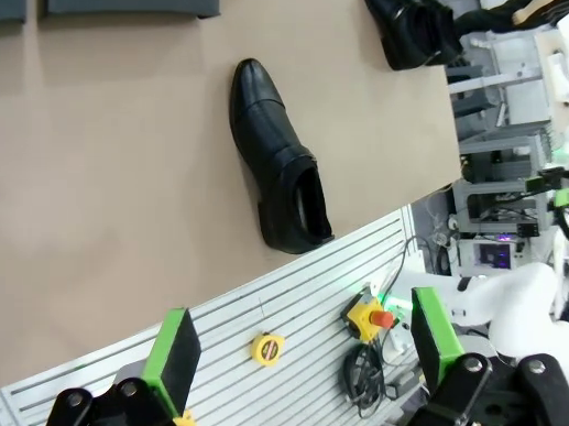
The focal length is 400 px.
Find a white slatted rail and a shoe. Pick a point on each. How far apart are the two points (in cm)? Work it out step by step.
White slatted rail: at (243, 402), depth ~ 69.4 cm
Shoe: at (294, 226), depth ~ 49.9 cm
Offset across the image ~ 37.2 cm
Depth offset = 69.4 - 49.9 = 19.5 cm
Straight-line distance = sqrt(offset across the image**2 + depth offset**2) = sqrt(37.2**2 + 19.5**2) = 42.0 cm
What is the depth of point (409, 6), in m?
0.73
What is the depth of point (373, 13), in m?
0.76
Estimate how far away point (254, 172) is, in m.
0.54
